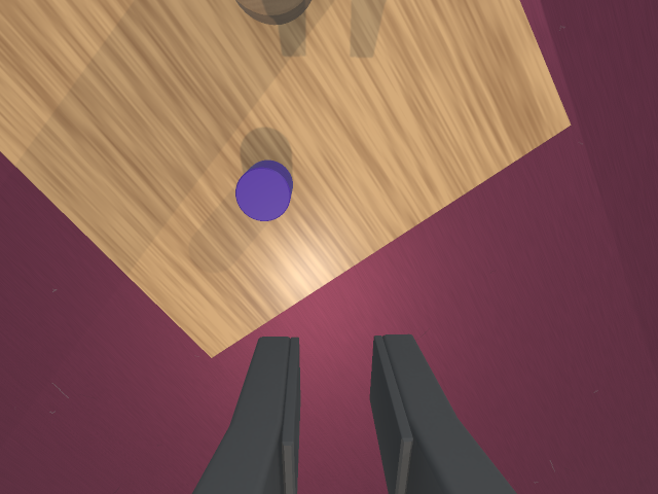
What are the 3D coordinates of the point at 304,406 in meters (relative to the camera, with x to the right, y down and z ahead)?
(-0.022, 0.146, 0.332)

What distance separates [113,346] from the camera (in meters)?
0.299

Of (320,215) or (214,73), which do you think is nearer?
(214,73)

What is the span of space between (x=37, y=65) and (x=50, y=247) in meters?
0.124

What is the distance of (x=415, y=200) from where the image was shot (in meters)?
0.266

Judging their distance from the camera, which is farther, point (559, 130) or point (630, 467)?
point (630, 467)

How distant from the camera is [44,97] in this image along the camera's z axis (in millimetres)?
230

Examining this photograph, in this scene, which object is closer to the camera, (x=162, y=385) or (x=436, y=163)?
(x=436, y=163)

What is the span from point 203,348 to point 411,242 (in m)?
0.193

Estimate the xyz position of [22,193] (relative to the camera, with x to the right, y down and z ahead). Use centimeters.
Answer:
(-21.5, -3.7, 25.2)

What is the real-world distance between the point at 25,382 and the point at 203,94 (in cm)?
28.9

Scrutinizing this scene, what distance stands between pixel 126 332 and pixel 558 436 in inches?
16.51

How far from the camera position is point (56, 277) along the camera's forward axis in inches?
10.84

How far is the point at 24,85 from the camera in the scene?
0.746ft

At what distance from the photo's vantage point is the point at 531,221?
278mm

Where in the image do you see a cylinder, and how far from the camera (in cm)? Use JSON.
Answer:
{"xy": [264, 190], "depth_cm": 22.3}

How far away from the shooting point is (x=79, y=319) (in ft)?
0.949

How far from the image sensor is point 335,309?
0.974 ft
